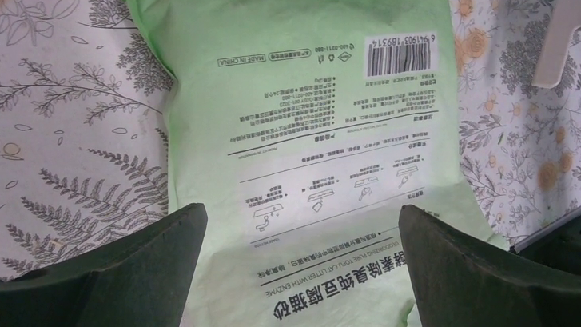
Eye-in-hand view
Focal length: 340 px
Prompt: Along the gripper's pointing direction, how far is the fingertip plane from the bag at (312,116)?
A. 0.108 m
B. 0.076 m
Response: A. 0.108 m

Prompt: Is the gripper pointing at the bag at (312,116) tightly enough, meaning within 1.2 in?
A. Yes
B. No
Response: B. No

